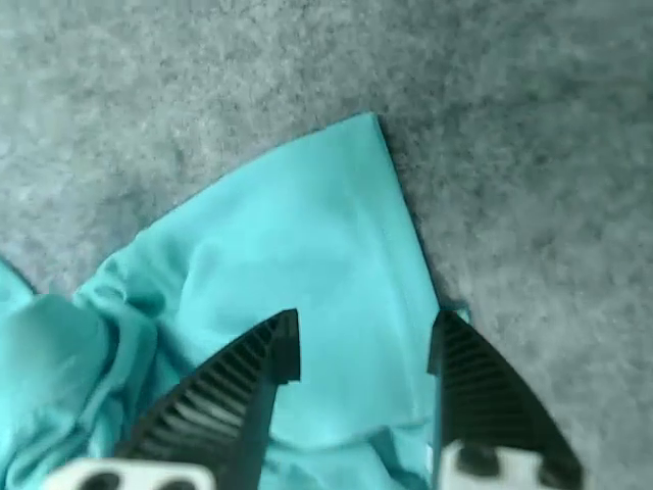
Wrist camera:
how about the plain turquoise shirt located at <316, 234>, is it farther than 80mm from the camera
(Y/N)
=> Y.
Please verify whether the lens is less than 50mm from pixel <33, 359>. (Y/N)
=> N.
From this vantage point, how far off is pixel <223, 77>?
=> It's 160mm away.
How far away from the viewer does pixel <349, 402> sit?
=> 150mm or so.
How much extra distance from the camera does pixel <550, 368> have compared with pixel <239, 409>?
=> Just about 72mm.
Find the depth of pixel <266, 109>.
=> 160mm or so.
